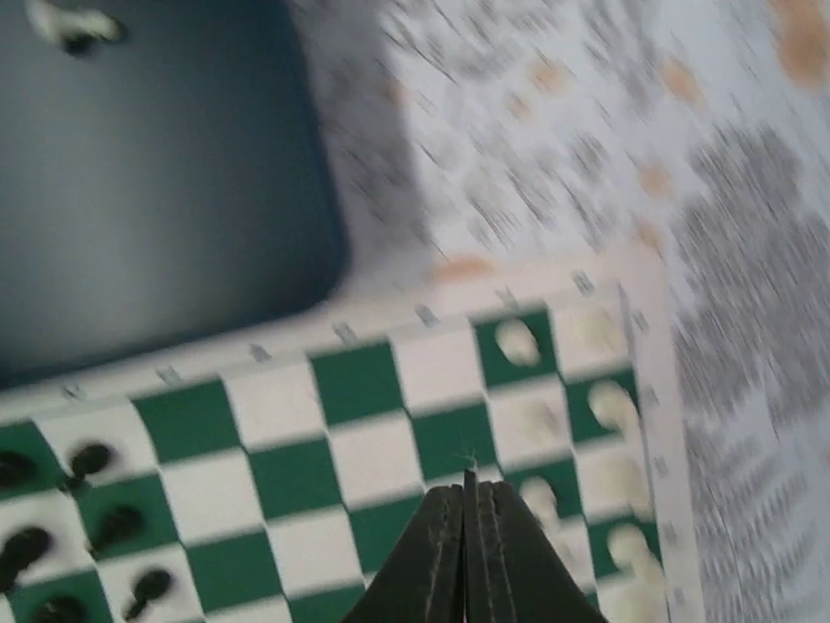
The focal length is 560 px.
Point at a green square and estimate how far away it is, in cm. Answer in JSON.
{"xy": [186, 414], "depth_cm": 24.1}
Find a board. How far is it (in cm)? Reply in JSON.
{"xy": [285, 428], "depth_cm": 24.8}
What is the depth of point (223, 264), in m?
0.235
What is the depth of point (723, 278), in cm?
27.2
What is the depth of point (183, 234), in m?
0.231
